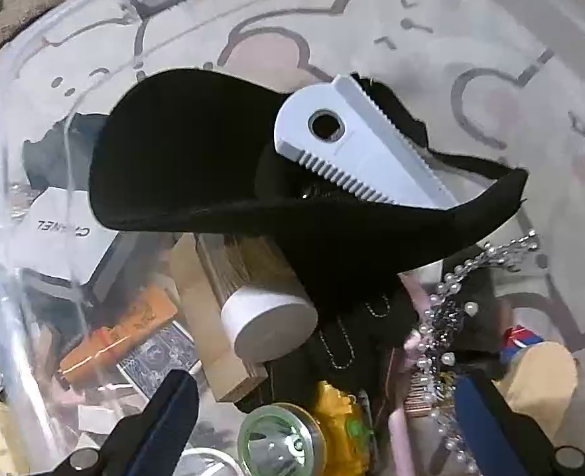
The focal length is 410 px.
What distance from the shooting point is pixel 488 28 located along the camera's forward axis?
391mm

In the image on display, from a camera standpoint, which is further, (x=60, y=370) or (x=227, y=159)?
(x=60, y=370)

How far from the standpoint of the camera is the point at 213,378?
23.5 centimetres

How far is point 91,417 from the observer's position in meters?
0.26

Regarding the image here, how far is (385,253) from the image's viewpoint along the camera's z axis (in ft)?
0.70

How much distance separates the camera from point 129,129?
0.695 ft

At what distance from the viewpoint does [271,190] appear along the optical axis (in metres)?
0.26

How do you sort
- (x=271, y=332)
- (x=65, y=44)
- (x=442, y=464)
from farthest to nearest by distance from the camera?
(x=65, y=44) → (x=442, y=464) → (x=271, y=332)

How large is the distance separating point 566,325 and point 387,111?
0.723ft

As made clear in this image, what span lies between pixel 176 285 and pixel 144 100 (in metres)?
0.15

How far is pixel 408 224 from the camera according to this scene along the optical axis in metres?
0.18

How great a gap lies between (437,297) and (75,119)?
0.38 m

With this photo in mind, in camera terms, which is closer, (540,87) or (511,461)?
(511,461)

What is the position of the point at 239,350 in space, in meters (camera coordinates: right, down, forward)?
(-0.028, 0.059, 0.207)

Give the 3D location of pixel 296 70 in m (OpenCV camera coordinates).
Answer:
(0.002, -0.169, 0.389)

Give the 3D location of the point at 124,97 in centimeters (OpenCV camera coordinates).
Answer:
(-10.0, -8.4, 21.6)

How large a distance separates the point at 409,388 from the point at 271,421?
0.331 feet

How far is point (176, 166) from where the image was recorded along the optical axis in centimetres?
22.5

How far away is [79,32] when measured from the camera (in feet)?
1.54

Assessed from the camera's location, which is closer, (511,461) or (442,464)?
(511,461)

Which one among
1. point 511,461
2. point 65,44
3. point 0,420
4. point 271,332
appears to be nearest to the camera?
point 511,461

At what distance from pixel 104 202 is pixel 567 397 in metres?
0.28

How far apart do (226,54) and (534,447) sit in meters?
0.44
